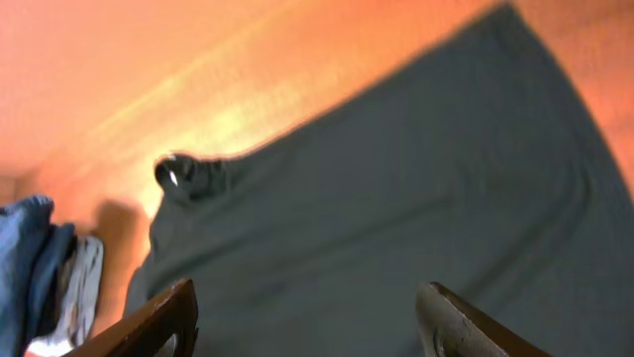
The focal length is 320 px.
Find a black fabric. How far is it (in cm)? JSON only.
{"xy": [448, 183], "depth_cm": 31.8}
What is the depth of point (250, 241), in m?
0.426
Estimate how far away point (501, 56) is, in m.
0.318
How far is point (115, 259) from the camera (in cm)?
57.1
